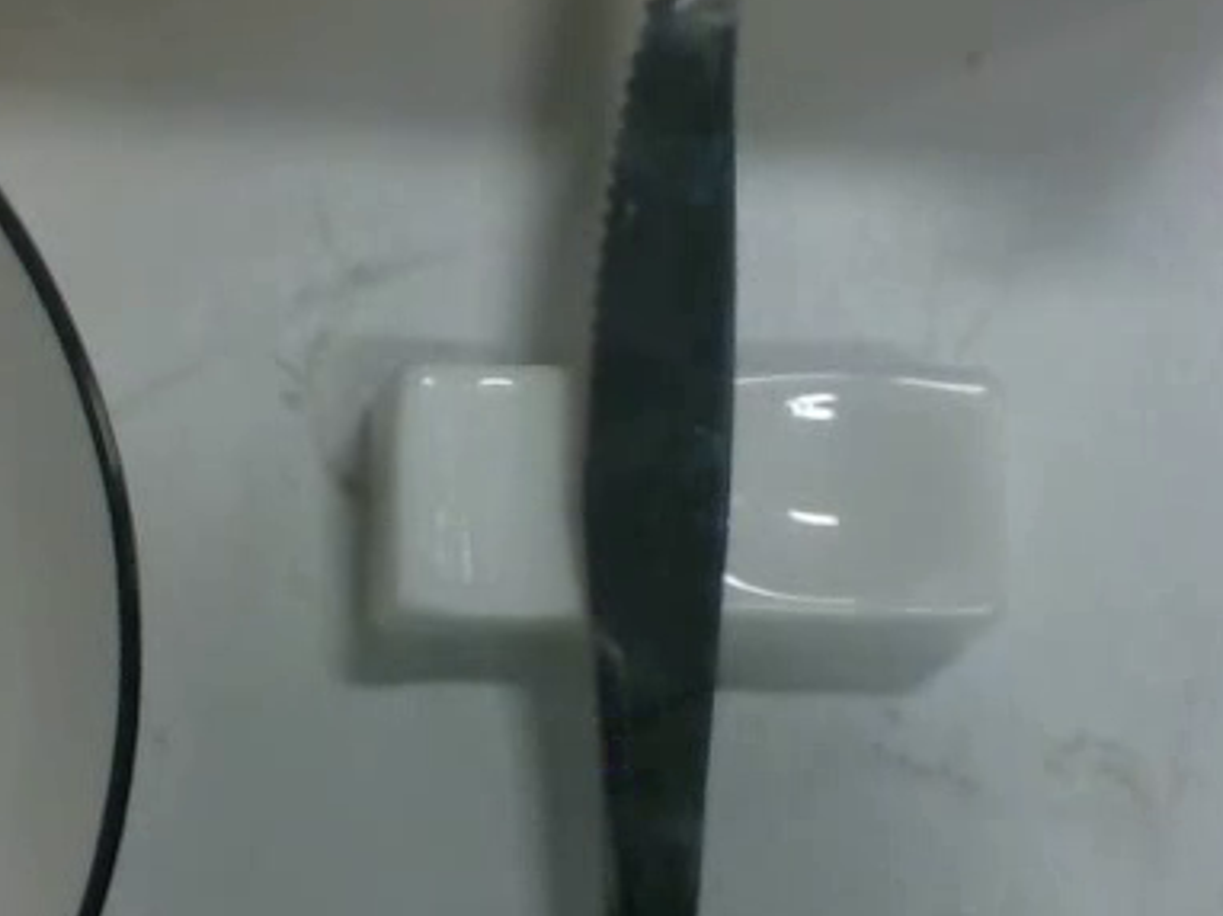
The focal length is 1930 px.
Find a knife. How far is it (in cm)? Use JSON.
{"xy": [661, 635], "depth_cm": 22.1}
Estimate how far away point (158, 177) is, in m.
0.241
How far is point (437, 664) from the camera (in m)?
0.233
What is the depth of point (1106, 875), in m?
0.232
